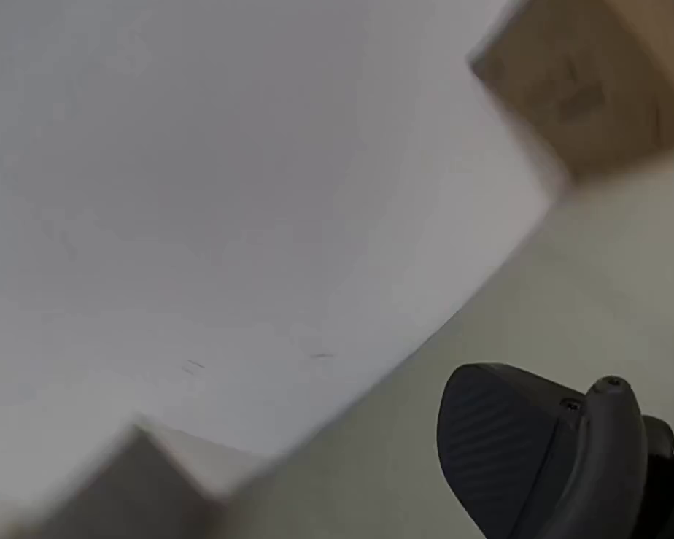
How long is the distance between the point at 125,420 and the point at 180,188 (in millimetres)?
811

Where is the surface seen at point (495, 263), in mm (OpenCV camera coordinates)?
(470, 1, 1202)

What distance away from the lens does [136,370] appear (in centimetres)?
122.2

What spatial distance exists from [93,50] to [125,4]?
0.214 m

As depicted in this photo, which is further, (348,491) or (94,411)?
(94,411)

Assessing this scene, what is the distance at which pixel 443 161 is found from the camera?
1.180m

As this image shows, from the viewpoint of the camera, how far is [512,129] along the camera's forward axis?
46.30 inches

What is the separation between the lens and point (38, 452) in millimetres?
1242

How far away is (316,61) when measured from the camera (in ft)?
3.773

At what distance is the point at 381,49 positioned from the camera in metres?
1.152

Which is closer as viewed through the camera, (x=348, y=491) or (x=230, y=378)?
(x=348, y=491)

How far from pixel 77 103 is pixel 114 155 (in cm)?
26.7

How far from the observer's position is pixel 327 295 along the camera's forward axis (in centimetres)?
120.5

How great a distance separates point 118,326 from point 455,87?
129.2 cm

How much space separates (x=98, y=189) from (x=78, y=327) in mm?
484

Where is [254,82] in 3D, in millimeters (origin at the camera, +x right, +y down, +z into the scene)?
(-232, -564, 1152)

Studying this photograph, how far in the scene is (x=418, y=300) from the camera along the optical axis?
1.209 metres

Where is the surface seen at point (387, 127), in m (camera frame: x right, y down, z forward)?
(0.161, -0.401, 1.169)

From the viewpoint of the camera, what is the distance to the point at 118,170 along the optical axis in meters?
1.165

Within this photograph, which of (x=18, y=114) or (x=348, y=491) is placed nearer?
(x=348, y=491)

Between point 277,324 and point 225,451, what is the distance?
0.461m
